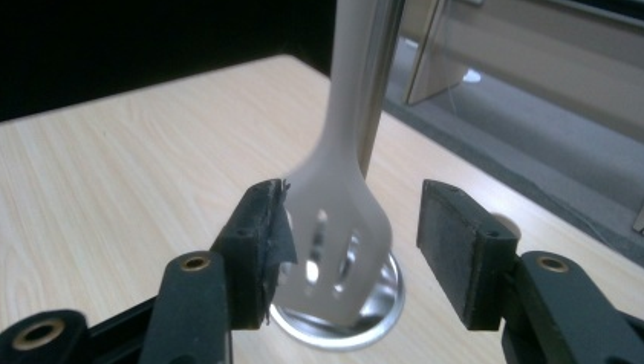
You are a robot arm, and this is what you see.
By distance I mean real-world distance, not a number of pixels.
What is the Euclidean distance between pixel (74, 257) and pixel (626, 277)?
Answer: Roughly 60.5 cm
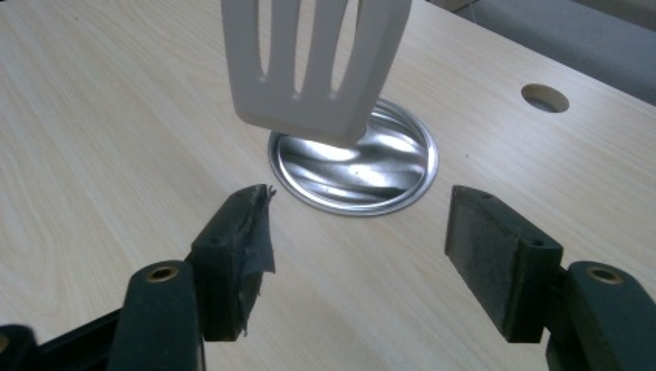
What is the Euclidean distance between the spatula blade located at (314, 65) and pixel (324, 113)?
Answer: Roughly 2.0 cm
